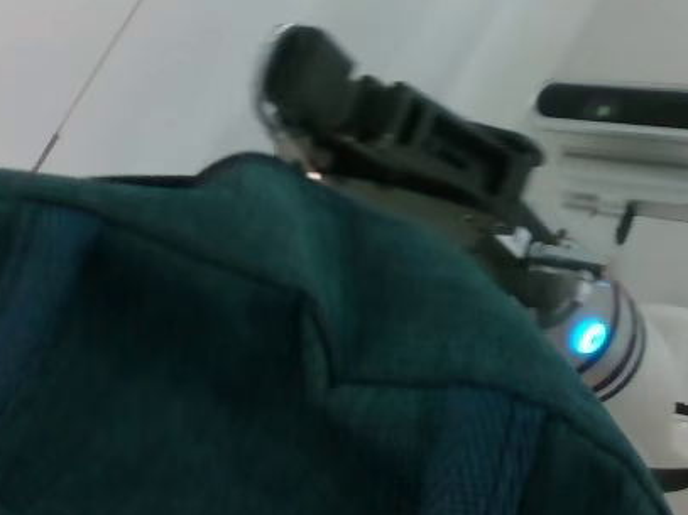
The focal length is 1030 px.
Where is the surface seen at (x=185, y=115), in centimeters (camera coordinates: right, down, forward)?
(-12.0, -10.7, 77.7)

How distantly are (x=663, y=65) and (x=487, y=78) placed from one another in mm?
404

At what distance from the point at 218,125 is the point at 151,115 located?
9.8 cm

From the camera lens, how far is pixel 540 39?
1.474 meters

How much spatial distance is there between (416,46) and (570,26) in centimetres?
57.7

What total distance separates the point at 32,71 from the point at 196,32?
0.497 ft

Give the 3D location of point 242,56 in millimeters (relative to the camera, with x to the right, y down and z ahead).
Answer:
(-79, -157, 800)

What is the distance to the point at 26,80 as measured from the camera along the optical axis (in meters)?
0.610

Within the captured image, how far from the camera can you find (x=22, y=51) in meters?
0.594

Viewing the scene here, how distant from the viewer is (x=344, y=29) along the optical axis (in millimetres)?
921

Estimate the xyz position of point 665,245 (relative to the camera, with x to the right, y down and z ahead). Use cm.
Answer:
(51.1, -1.9, 162.8)

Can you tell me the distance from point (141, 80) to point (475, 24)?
1.975ft

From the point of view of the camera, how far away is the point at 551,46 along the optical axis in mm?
1546

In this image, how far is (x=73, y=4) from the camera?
1.988ft

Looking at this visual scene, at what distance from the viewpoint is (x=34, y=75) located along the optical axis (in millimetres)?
614

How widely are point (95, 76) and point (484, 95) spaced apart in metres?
0.825

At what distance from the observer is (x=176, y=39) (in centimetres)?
71.2

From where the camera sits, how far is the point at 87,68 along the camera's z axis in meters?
0.651
